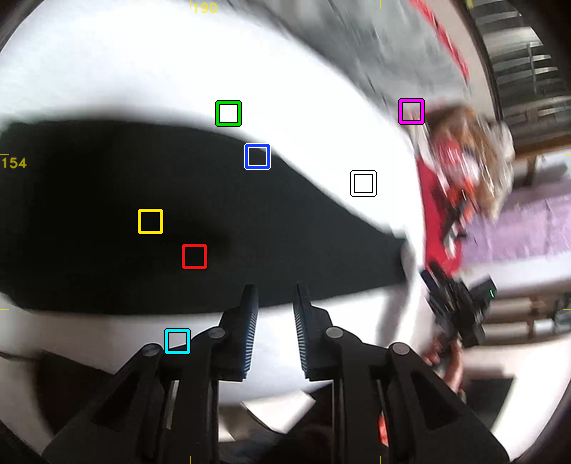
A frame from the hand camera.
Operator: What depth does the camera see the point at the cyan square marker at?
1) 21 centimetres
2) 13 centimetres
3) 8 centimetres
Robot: 2
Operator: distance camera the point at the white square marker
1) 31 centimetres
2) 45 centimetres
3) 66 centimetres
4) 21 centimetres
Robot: 1
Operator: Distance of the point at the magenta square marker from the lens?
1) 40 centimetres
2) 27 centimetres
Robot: 1
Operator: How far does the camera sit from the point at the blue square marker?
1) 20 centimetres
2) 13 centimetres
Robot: 1
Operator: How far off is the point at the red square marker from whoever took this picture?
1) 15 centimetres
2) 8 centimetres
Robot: 1
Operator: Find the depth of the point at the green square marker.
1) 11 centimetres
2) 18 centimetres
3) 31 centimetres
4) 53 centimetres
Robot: 2
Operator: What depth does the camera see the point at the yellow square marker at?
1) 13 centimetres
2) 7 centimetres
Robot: 1
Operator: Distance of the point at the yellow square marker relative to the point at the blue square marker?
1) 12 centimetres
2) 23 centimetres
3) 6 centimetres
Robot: 1
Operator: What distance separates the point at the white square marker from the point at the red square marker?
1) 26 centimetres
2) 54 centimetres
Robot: 1
